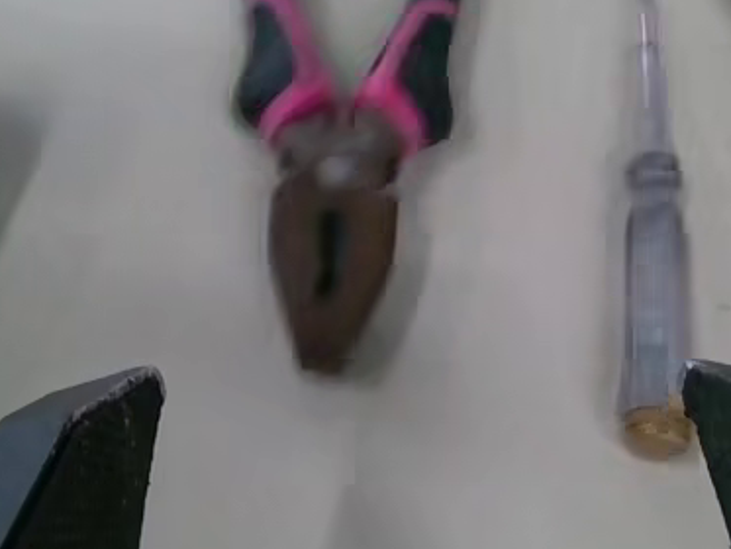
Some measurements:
Which sits further from the lens, the surface at [263, 77] or the surface at [271, 540]?
the surface at [263, 77]
Which sits further from the lens, the surface at [51, 481] or the surface at [314, 251]?
the surface at [314, 251]
How far off is the surface at [659, 240] from whoever took this picture?
roughly 0.163 meters
Distance from camera to the surface at [520, 371]: does it exceed 0.22 meters?
no
Let me know the depth of the surface at [51, 148].
roughly 0.176 meters
